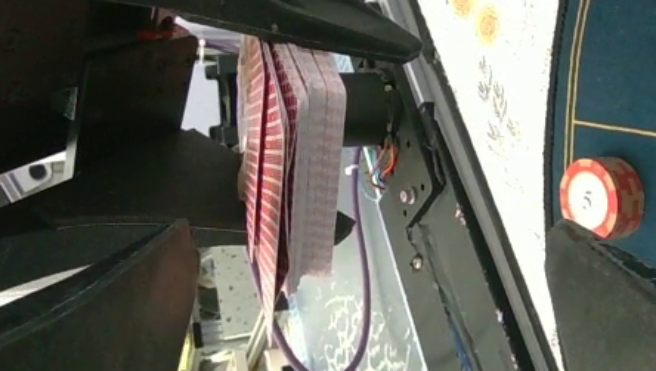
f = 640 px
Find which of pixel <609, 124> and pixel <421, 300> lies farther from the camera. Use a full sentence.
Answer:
As for pixel <609, 124> and pixel <421, 300>, the farther away is pixel <421, 300>.
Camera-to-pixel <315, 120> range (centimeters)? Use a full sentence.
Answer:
The picture puts pixel <315, 120> at a depth of 15.4 centimeters.
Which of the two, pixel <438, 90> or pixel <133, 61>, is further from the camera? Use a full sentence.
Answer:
When pixel <438, 90> and pixel <133, 61> are compared by camera distance, the farther is pixel <438, 90>.
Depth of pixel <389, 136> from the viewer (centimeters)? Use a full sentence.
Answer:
Pixel <389, 136> sits 53.0 centimeters from the camera.
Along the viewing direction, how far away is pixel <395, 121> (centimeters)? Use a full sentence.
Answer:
The camera's distance to pixel <395, 121> comes out to 52.3 centimeters.
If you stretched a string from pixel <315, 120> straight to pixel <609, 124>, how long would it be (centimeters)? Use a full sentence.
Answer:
Taking depth into account, pixel <315, 120> and pixel <609, 124> are 20.4 centimeters apart.
